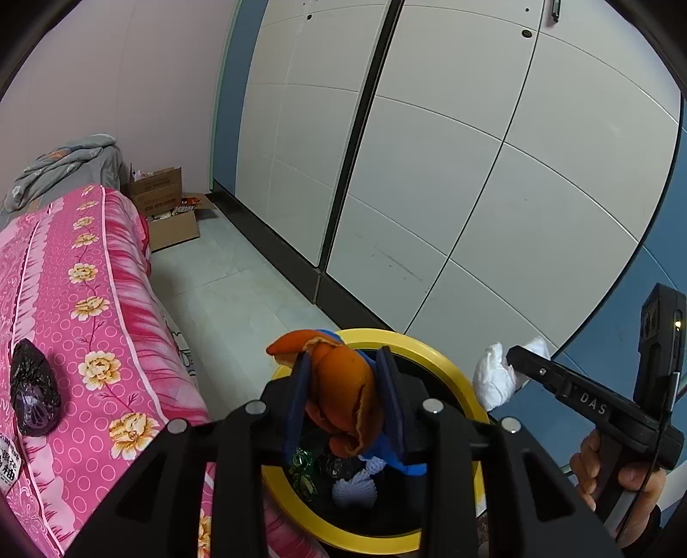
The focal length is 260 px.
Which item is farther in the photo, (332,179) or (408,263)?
(332,179)

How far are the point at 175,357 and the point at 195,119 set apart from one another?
1524 millimetres

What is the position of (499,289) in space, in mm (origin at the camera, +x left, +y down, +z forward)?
(-363, -5, 539)

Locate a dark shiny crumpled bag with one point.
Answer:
[34, 386]

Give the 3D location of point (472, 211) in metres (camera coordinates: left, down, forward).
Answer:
(-0.291, -0.181, 0.525)

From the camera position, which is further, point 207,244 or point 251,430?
point 207,244

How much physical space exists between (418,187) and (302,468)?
0.65 metres

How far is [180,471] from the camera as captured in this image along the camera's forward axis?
0.144ft

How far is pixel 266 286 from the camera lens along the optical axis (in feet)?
3.73

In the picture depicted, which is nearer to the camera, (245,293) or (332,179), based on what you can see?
(332,179)

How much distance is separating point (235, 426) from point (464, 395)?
1.044 feet

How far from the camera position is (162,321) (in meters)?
0.33

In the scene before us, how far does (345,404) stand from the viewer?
3.74 inches

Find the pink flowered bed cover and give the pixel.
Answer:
(85, 301)

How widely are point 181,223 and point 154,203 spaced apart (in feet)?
0.65

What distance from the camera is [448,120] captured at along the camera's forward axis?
47.0 centimetres

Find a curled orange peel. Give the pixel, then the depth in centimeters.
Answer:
(343, 386), 9.9 centimeters

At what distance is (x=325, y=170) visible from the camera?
2.585ft

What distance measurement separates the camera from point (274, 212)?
1079mm

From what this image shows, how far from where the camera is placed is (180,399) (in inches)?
8.48
